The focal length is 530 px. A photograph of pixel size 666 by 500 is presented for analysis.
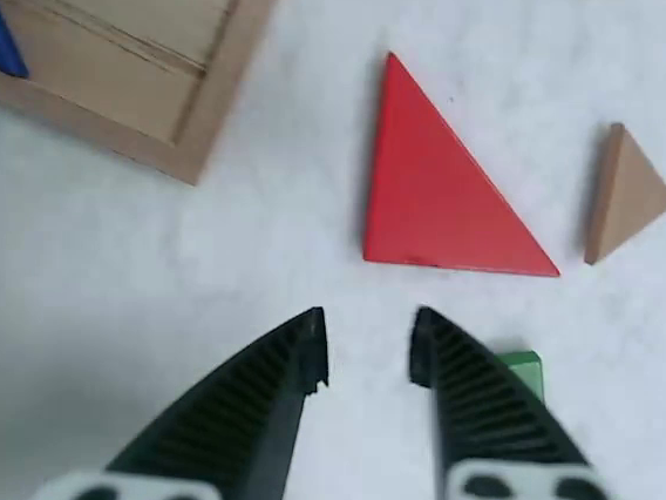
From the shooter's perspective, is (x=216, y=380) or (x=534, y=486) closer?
(x=534, y=486)

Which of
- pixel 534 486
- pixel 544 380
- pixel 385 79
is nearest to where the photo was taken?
pixel 534 486

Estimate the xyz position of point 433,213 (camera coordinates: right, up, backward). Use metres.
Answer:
(0.032, 0.012, -0.170)

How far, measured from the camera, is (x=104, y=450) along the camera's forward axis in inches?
7.89

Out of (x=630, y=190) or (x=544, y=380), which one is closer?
(x=630, y=190)

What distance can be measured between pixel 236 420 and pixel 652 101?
0.16m

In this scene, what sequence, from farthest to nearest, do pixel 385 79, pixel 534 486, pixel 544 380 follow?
pixel 544 380
pixel 385 79
pixel 534 486

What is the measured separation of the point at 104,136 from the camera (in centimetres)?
17.2

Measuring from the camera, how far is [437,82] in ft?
0.56

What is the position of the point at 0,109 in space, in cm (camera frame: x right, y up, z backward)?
(-10.7, 4.5, -17.5)

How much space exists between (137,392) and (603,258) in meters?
0.17

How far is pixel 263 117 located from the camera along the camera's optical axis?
0.17 metres

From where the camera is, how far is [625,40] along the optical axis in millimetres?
165

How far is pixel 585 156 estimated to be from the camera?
6.79 inches

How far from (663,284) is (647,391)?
4.0cm

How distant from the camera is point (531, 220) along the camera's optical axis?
17.7cm

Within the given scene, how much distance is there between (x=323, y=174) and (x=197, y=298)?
0.06 metres

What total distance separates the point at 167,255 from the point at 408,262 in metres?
0.08

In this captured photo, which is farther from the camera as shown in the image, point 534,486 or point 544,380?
point 544,380

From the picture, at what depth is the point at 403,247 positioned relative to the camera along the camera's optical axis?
172 millimetres

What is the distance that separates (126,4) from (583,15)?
0.14 m

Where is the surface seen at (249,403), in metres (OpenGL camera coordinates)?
(-0.015, -0.028, -0.097)

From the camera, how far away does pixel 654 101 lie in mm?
168
